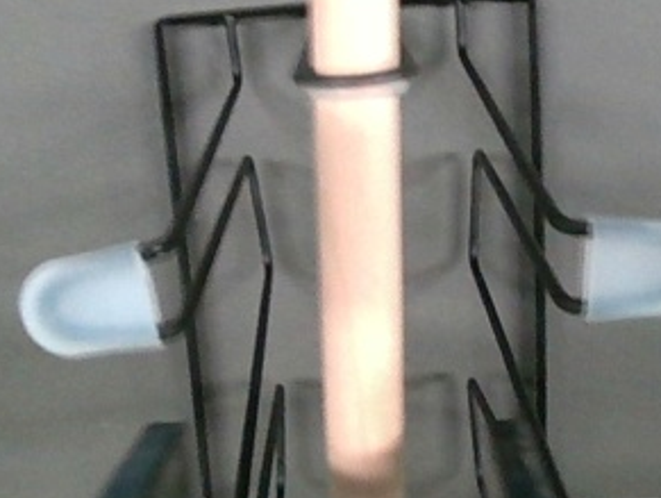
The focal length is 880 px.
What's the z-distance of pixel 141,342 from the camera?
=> around 0.181 m
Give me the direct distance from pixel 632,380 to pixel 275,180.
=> around 0.160 m
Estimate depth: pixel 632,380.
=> around 0.344 m
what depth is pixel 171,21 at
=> around 0.305 m
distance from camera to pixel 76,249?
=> around 0.331 m
